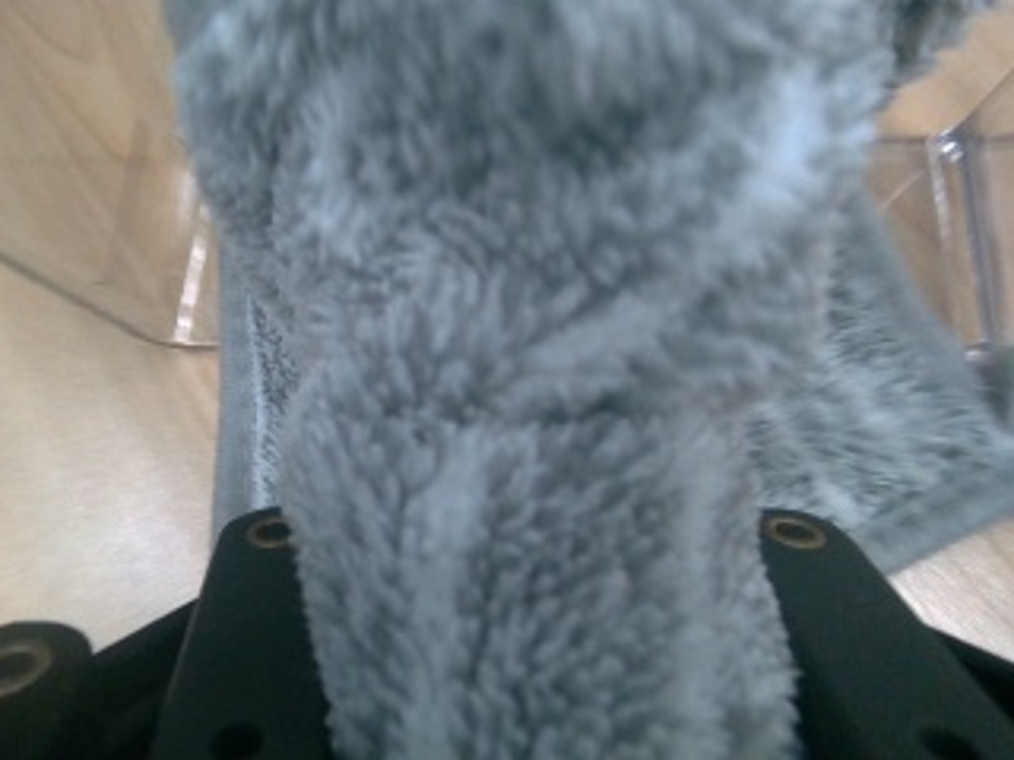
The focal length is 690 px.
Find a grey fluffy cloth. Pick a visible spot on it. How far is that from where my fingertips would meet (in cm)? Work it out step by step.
Where the fingertips would meet: pixel (484, 419), depth: about 11.2 cm
Grey fluffy cloth: pixel (587, 343), depth: about 5.9 cm
Forward = object depth - fingertip depth = 5.9 - 11.2 = -5.3 cm
Right of the fingertips: about 0.5 cm
Down from the fingertips: about -1.0 cm
Distance = sqrt(forward^2 + right^2 + down^2) = sqrt((-5.3)^2 + 0.5^2 + (-1.0)^2) = 5.4 cm
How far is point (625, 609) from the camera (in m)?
0.057
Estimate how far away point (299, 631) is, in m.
0.067
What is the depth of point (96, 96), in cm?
17.1
